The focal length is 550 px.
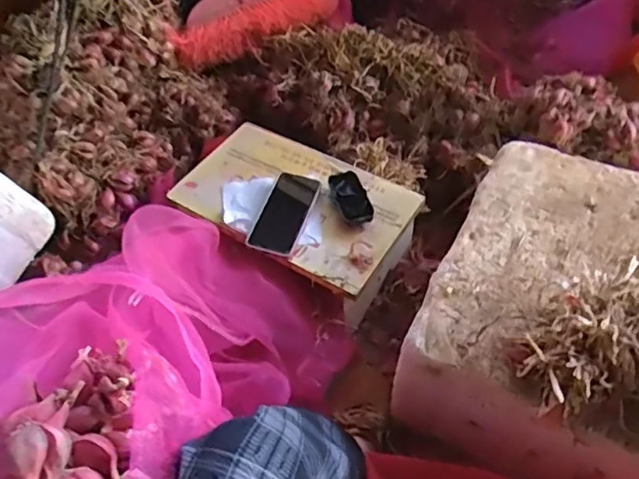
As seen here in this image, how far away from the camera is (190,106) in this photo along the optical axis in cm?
111.2

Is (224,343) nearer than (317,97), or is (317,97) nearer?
(224,343)

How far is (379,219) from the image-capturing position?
2.978 ft

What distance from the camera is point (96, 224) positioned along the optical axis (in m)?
0.960

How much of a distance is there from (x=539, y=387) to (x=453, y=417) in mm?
160

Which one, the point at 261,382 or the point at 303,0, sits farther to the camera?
the point at 303,0

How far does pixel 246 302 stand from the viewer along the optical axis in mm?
839

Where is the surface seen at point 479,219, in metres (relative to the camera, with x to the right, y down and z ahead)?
(0.213, -0.026, 0.738)

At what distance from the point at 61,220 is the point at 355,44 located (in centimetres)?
64.8

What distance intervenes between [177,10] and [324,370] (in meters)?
0.859

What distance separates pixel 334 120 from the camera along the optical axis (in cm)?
109.6

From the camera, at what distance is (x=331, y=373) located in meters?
0.839

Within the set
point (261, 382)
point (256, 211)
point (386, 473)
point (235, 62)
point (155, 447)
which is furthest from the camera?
point (235, 62)

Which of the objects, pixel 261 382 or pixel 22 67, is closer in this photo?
pixel 261 382

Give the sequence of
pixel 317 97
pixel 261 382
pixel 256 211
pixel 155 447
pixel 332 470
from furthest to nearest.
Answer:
1. pixel 317 97
2. pixel 256 211
3. pixel 261 382
4. pixel 332 470
5. pixel 155 447

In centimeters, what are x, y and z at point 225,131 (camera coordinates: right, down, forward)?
(-18.9, -21.6, 112.2)

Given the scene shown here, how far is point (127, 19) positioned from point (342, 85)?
0.447 m

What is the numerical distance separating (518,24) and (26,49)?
1310 millimetres

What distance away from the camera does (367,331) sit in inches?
38.94

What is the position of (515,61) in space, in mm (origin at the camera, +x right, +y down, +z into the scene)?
(556, -502, 1581)

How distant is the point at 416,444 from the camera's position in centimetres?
85.1

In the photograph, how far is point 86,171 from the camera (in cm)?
96.0

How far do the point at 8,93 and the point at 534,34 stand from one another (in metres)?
1.355
